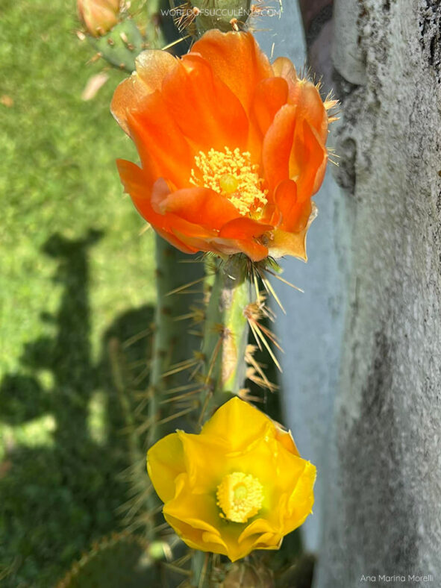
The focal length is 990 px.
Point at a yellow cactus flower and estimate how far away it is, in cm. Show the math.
Pixel: (232, 483)
Endpoints: (147, 468), (313, 495)
Apparent size = √((313 - 147)² + (495 - 468)²) = 168 px
Real size ≈ 7.1 cm
Distance from the camera = focal length × real size / apparent size = 990 × 7.1 / 168 = 41.8 cm
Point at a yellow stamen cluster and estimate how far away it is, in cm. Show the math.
Pixel: (231, 178)
Endpoints: (196, 155), (266, 203)
Apparent size = √((266 - 196)² + (203 - 155)²) = 85 px
Real size ≈ 3.6 cm
Distance from the camera = focal length × real size / apparent size = 990 × 3.6 / 85 = 41.9 cm
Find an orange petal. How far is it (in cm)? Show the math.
Pixel: (204, 107)
Endpoints: (177, 67), (241, 150)
Apparent size = √((241 - 177)² + (150 - 67)²) = 105 px
Real size ≈ 4.3 cm
Distance from the camera = focal length × real size / apparent size = 990 × 4.3 / 105 = 40.5 cm
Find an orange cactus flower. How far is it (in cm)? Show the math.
Pixel: (223, 146)
Endpoints: (158, 50), (283, 254)
Apparent size = √((283 - 158)² + (254 - 50)²) = 239 px
Real size ≈ 9.6 cm
Distance from the camera = focal length × real size / apparent size = 990 × 9.6 / 239 = 39.8 cm
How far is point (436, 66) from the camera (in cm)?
41.7
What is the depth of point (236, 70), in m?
0.40
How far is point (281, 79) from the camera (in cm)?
38.4
